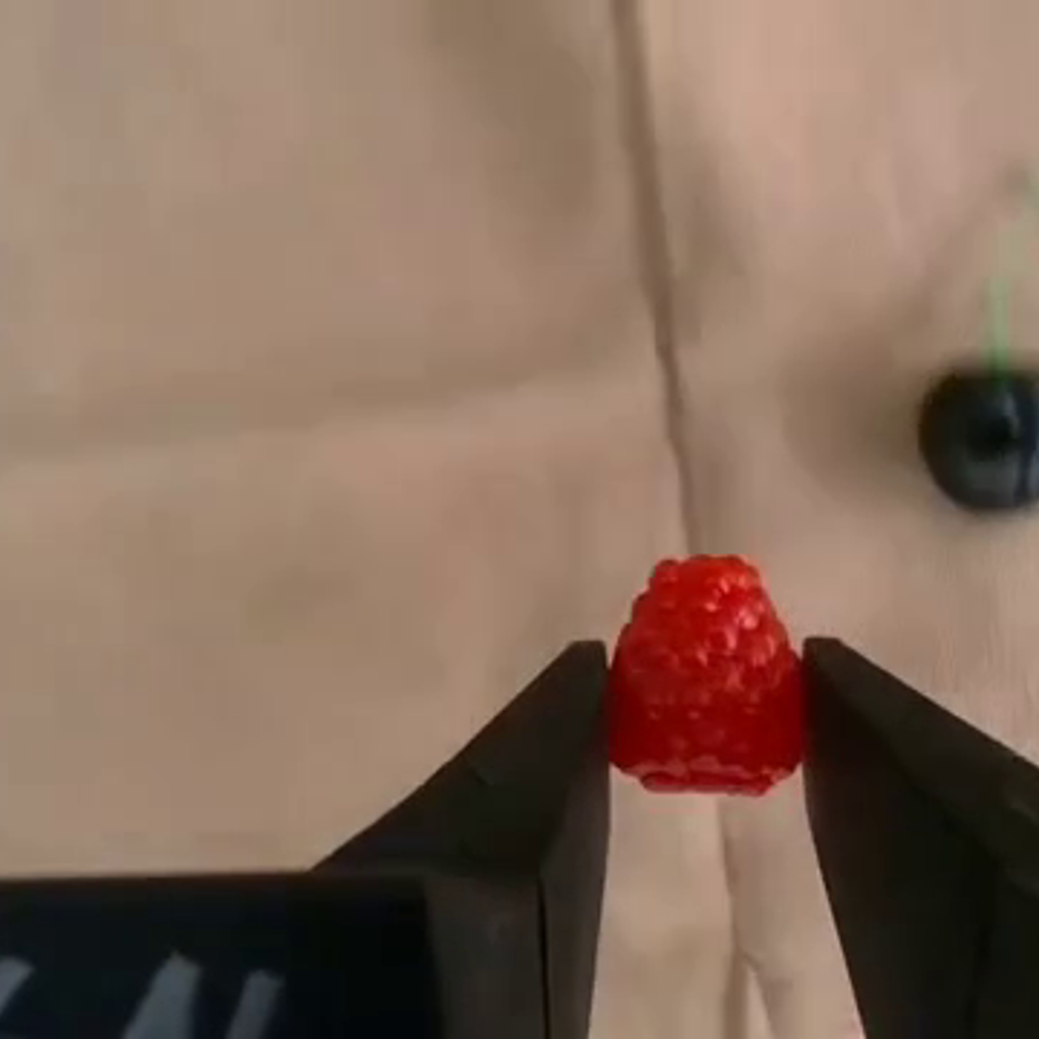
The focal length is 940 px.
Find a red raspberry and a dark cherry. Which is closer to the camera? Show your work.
Red raspberry: at (708, 722), depth ≈ 9.7 cm
Dark cherry: at (1002, 419), depth ≈ 13.5 cm
Depths: 9.7 < 13.5
Closer: red raspberry
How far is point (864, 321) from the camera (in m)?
0.153
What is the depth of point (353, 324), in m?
0.159
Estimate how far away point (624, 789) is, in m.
0.163
